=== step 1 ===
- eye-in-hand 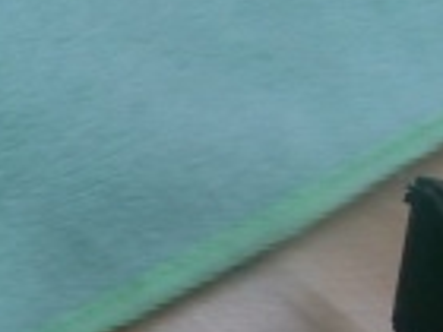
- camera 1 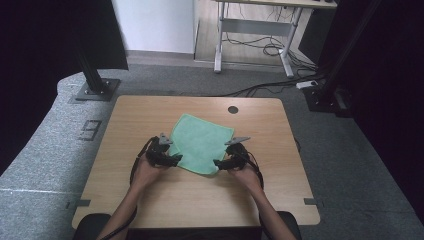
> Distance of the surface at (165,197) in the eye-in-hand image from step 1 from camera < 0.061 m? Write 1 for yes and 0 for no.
0
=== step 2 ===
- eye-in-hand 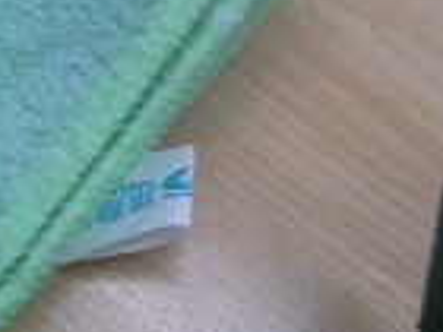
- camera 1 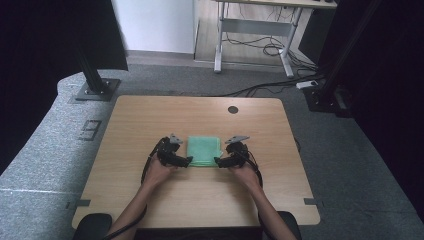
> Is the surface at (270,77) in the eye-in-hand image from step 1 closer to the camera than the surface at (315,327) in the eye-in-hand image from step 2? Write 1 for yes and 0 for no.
0
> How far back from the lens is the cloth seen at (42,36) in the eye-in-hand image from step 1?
0.152 m
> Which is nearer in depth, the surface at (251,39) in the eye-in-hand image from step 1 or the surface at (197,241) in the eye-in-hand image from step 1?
The surface at (197,241) in the eye-in-hand image from step 1
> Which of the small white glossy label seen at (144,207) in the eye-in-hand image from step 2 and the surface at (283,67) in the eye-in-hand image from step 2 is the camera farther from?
The surface at (283,67) in the eye-in-hand image from step 2
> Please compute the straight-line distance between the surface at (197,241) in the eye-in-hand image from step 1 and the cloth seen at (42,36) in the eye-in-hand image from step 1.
0.060 m
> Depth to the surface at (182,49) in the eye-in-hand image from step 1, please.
0.154 m
